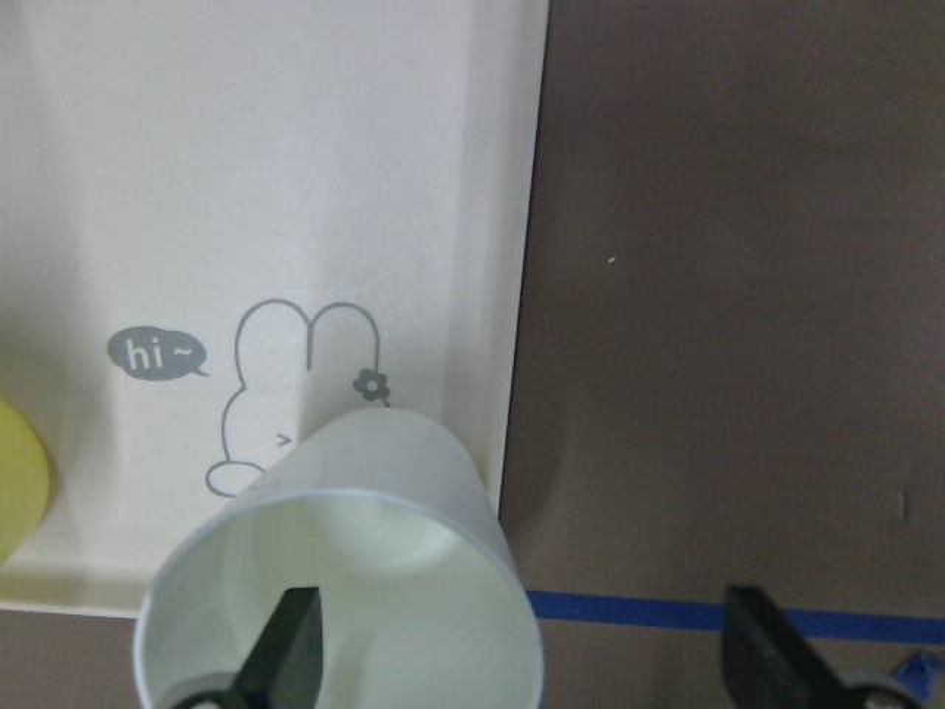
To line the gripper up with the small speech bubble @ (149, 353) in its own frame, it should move 0.11 metres to the left and 0.05 metres up.
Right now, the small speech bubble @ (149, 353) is 0.13 metres from the gripper tips.
